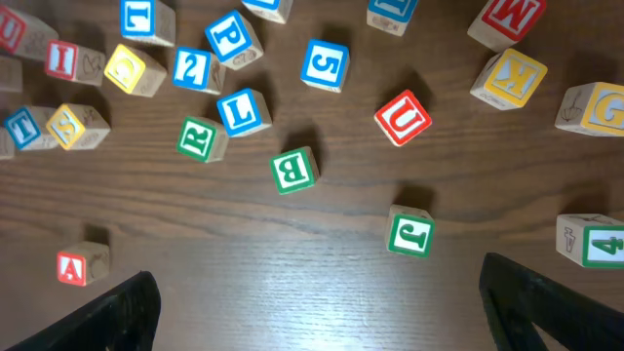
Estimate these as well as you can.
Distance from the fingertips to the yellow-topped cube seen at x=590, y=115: 229 millimetres.
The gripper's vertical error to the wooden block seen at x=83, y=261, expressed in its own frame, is 123 millimetres down.
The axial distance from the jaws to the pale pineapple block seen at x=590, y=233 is 109 millimetres.
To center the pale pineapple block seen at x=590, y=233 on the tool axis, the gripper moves 193 millimetres to the right and 56 millimetres down.
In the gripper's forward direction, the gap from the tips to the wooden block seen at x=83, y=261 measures 156 millimetres.
